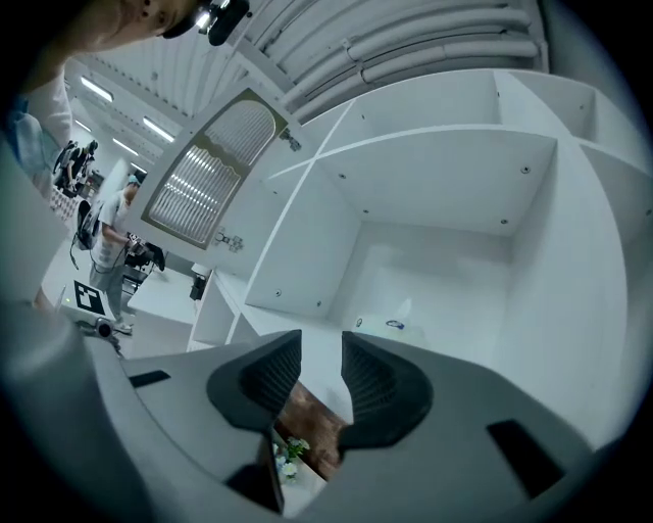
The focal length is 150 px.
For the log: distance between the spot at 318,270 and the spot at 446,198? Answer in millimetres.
~303 mm
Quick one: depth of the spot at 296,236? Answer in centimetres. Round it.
~29 cm
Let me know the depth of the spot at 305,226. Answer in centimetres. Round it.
~30 cm
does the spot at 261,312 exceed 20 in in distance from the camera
no
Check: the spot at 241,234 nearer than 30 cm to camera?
no
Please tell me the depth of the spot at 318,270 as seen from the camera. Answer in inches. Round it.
~14 in
